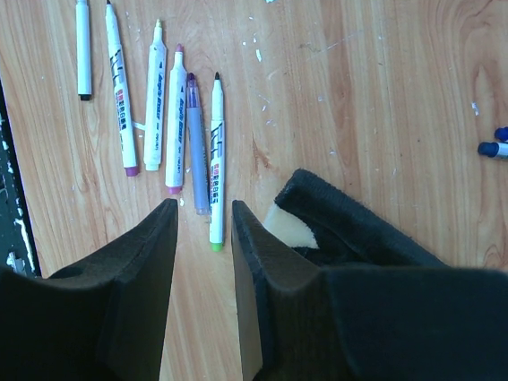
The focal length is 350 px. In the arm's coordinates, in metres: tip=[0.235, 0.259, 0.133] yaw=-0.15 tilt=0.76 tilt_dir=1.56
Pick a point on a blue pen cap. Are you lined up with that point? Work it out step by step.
Blue pen cap: pixel (501, 134)
Spot straight below the gripper: (229, 170)
Offset right in the image ≈ 0.182 m
Offset up in the image ≈ 0.031 m
Image right, in the arm's axes = (cos(yaw), sin(yaw)) = (cos(-0.15), sin(-0.15)) = (0.989, -0.149)
Image up, in the arm's axes = (-sin(yaw), cos(yaw)) = (0.149, 0.989)
Move = offset right * image right + offset up * image up = 0.182 * (0.989, -0.149) + 0.031 * (0.149, 0.989) = (0.185, 0.004) m
New position = tip + move = (0.235, 0.259) + (0.185, 0.004) = (0.420, 0.263) m
Length of the move = sqrt(0.185^2 + 0.004^2) = 0.185 m
Lined up (within 0.02 m)? 0.185 >= 0.02, so no
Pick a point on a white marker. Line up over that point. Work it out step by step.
White marker: pixel (178, 75)
Spot straight below the gripper: (229, 170)
Offset right in the image ≈ -0.037 m
Offset up in the image ≈ 0.070 m
Image right, in the arm's axes = (cos(yaw), sin(yaw)) = (cos(-0.15), sin(-0.15)) = (0.989, -0.149)
Image up, in the arm's axes = (-sin(yaw), cos(yaw)) = (0.149, 0.989)
Move = offset right * image right + offset up * image up = -0.037 * (0.989, -0.149) + 0.070 * (0.149, 0.989) = (-0.026, 0.075) m
New position = tip + move = (0.235, 0.259) + (-0.026, 0.075) = (0.209, 0.334) m
Length of the move = sqrt((-0.026)^2 + 0.075^2) = 0.079 m
Lined up already (within 0.02 m)? 0.079 >= 0.02, so no
